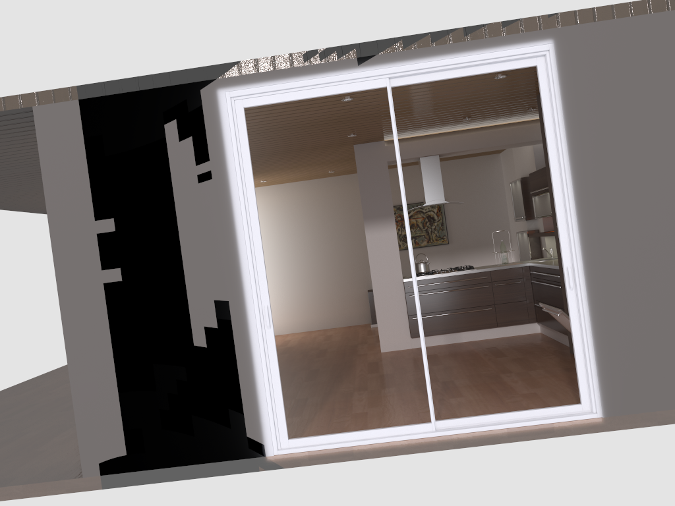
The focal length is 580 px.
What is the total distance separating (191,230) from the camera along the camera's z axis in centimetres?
415

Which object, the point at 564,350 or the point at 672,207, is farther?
the point at 564,350

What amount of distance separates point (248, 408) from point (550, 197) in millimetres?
3810

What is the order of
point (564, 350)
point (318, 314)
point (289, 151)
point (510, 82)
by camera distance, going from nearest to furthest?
point (510, 82) < point (564, 350) < point (289, 151) < point (318, 314)

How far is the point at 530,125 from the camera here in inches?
292

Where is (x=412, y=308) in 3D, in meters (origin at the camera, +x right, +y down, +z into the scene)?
(0.95, 0.71, 7.44)

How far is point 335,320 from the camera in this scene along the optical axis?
1052 centimetres

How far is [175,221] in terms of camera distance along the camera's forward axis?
416 cm

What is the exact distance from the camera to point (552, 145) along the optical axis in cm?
407

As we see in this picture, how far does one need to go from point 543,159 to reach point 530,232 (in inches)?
39.9

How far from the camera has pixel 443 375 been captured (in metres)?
5.84

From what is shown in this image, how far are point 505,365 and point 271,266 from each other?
5554 millimetres

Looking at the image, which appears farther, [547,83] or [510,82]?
[510,82]

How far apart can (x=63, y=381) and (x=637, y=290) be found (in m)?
7.78

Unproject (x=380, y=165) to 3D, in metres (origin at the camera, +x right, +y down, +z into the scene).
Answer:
(0.56, -1.13, 7.52)

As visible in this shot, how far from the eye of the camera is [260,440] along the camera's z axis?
415cm

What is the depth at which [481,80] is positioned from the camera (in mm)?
5136

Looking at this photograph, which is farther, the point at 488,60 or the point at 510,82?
the point at 510,82

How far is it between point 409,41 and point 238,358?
2.52 metres

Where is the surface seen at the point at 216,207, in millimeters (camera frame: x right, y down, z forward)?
(-857, -320, 4142)

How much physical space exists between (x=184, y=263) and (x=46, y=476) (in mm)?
1936

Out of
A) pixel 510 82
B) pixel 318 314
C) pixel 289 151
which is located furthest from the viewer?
pixel 318 314

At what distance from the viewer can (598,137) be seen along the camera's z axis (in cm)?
400
